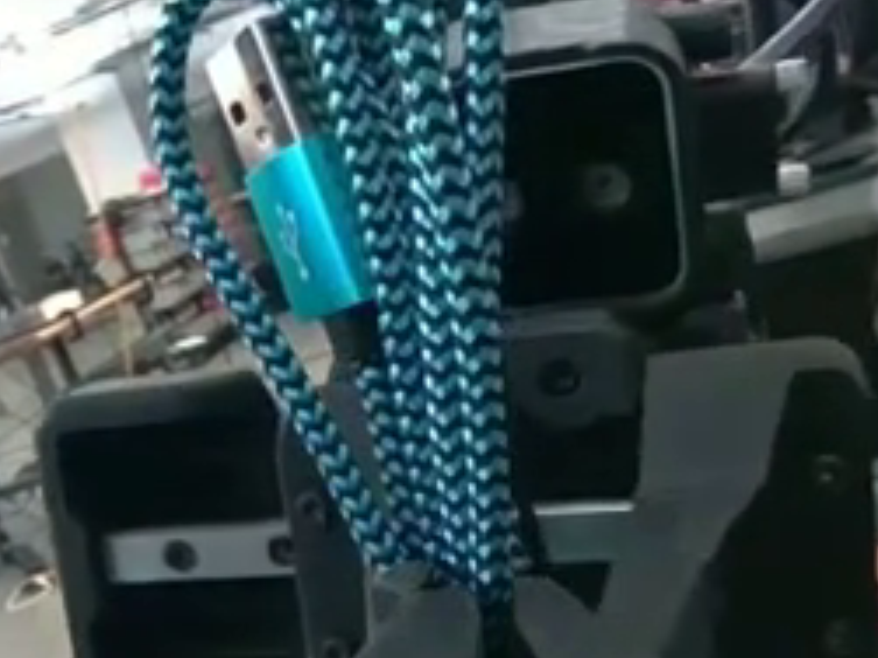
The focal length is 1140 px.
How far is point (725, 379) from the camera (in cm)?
16.6
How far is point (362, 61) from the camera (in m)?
0.104
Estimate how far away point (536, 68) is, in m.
0.177
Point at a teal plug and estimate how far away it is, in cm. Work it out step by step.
Pixel: (302, 201)
Opposite edges: (240, 34), (345, 312)
Apparent size = √((345 − 240)² + (312 − 34)²) = 297 px
Actual size ≈ 2.8 cm
Distance from the camera = focal length × actual size / apparent size = 1140 × 2.8 / 297 = 10.7 cm
